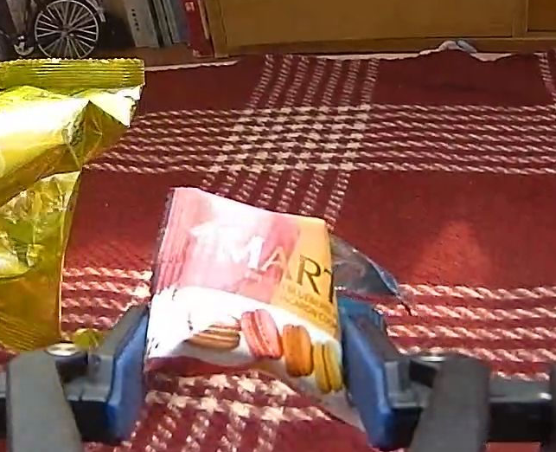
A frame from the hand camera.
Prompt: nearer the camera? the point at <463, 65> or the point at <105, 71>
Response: The point at <105, 71>

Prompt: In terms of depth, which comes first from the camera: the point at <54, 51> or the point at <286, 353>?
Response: The point at <286, 353>

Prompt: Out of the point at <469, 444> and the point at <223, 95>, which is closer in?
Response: The point at <469, 444>

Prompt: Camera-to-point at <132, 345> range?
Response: Around 110 mm

